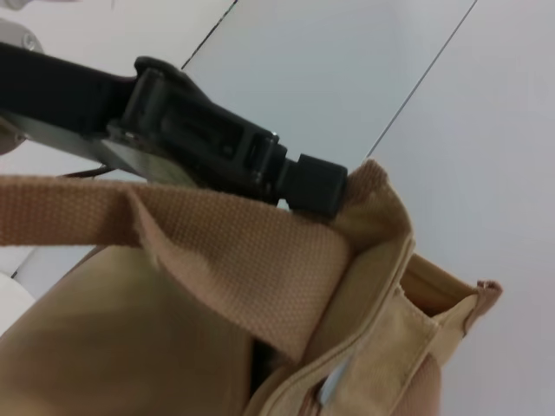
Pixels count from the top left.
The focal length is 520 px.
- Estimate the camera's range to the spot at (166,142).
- About 0.178 m.
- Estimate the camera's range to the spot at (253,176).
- About 0.184 m.
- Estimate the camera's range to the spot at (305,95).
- About 0.715 m.
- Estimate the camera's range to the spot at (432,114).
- About 0.641 m.
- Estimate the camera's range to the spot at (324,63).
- About 0.732 m.
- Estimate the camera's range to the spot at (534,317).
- About 0.503 m.
